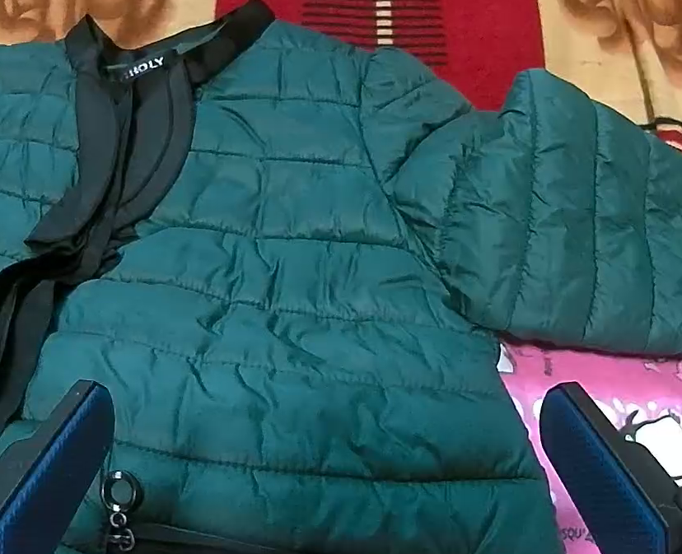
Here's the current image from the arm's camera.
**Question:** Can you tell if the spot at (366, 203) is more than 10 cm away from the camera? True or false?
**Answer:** True.

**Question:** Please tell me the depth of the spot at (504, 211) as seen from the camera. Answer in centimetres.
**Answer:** Close to 26.1 cm.

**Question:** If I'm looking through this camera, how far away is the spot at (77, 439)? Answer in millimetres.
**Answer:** It's roughly 88 mm from the lens.

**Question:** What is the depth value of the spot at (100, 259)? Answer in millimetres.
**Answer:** The depth is 244 mm.

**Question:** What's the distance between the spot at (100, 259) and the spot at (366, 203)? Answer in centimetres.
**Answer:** They're about 15.0 cm apart.

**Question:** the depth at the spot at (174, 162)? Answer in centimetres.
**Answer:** 29.0 cm.

